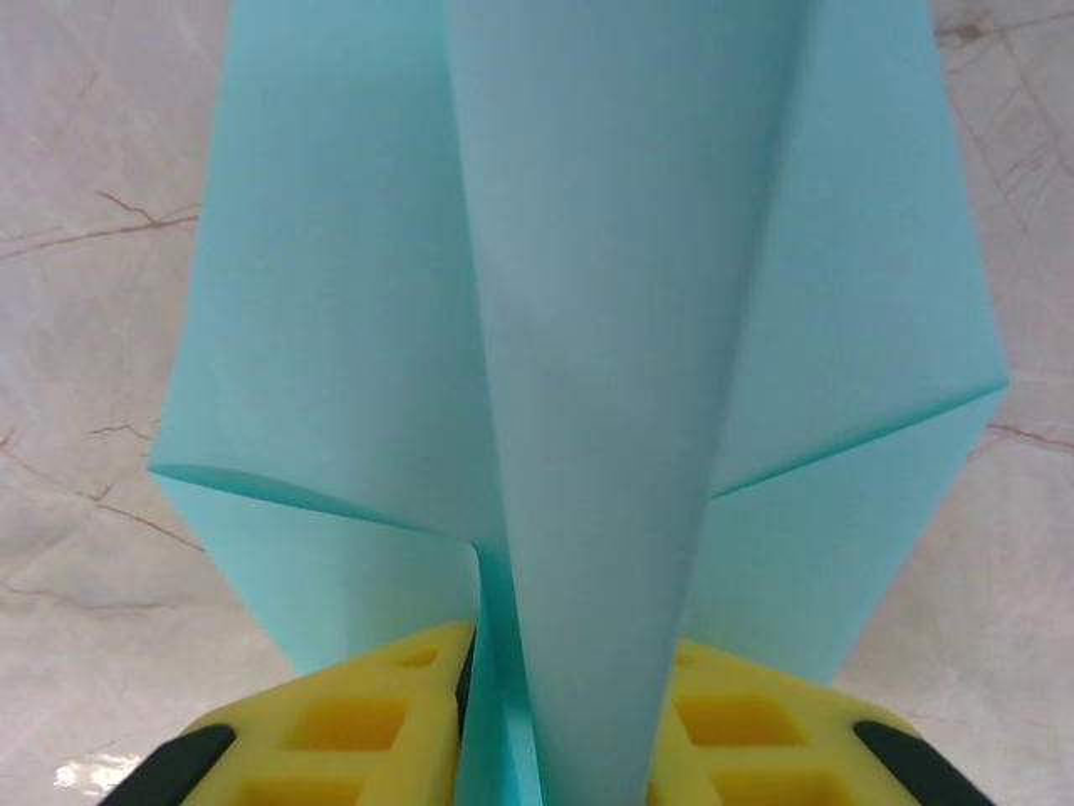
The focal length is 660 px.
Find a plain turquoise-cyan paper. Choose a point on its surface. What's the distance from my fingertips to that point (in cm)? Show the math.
Where the fingertips would meet: pixel (539, 654), depth ≈ 9.3 cm
Plain turquoise-cyan paper: pixel (423, 385), depth ≈ 8.3 cm
Forward = object depth - fingertip depth = 8.3 - 9.3 = -1.0 cm
Right of the fingertips ≈ -1.5 cm
Down from the fingertips ≈ -3.8 cm
Straight-line distance = √(forward² + right² + down²) = √((-1.0)² + (-1.5)² + (-3.8)²) = 4.2 cm
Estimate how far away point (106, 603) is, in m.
0.095
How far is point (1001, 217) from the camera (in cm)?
7.5
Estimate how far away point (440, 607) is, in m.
0.090
